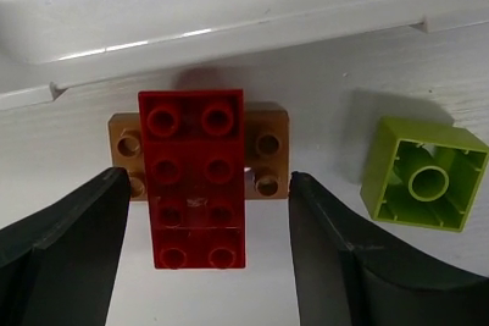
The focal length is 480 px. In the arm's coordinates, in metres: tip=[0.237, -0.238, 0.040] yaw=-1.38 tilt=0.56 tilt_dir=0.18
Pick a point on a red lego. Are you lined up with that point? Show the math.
Red lego: pixel (190, 128)
Going straight down, the gripper lands at: (202, 179)
Error right in the picture ≈ -0.003 m
Error up in the picture ≈ 0.016 m
Picture right, in the arm's axes = (cos(yaw), sin(yaw)) = (cos(-1.38), sin(-1.38)) = (0.190, -0.982)
Picture up, in the arm's axes = (-sin(yaw), cos(yaw)) = (0.982, 0.190)
Move = error right * picture right + error up * picture up = -0.003 * (0.190, -0.982) + 0.016 * (0.982, 0.190) = (0.015, 0.006) m
Target = tip + move = (0.237, -0.238) + (0.015, 0.006) = (0.252, -0.232) m
Length of the move = sqrt(0.015^2 + 0.006^2) = 0.016 m
Lined up (within 0.02 m)? 0.016 < 0.02, so yes
